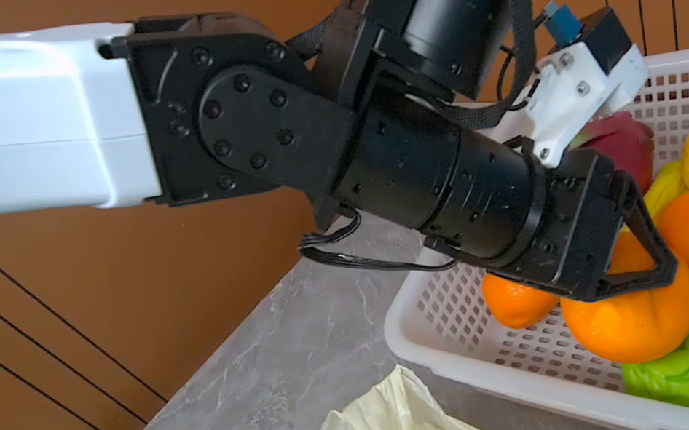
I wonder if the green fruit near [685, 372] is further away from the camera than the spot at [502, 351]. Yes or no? No
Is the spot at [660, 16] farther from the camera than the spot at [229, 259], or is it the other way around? spot at [229, 259]
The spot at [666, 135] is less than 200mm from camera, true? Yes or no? No
